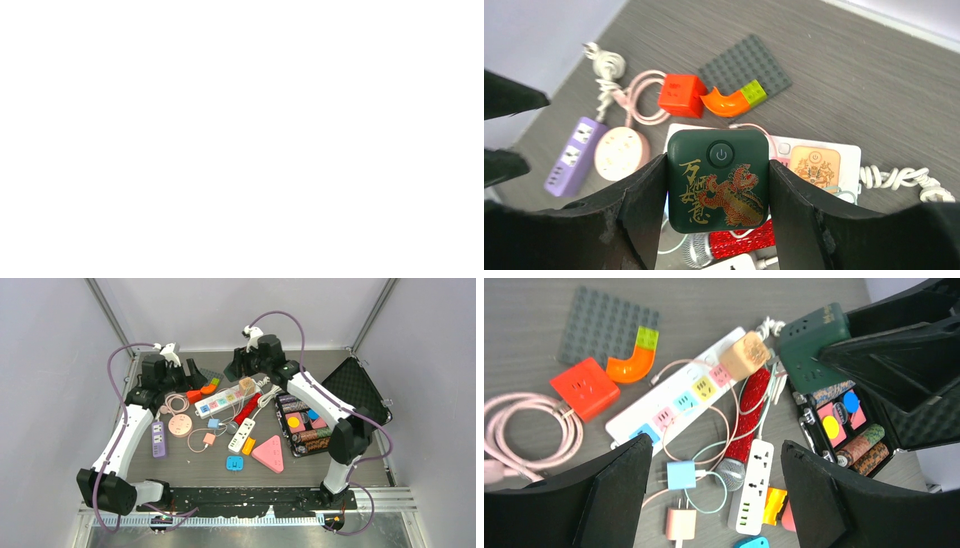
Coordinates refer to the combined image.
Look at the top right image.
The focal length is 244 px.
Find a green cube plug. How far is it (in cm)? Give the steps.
Pixel: (717, 180)
Edge pixels: (716, 128), (719, 231)
Size in the image = sqrt((719 - 716)**2 + (231 - 128)**2) = 103 px
Real size ~ 5.5 cm
Depth = focal length * real size / size in the image = 244 * 5.5 / 103 = 13.0 cm
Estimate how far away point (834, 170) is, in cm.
28.1
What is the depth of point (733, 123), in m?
0.426
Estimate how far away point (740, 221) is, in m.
0.132
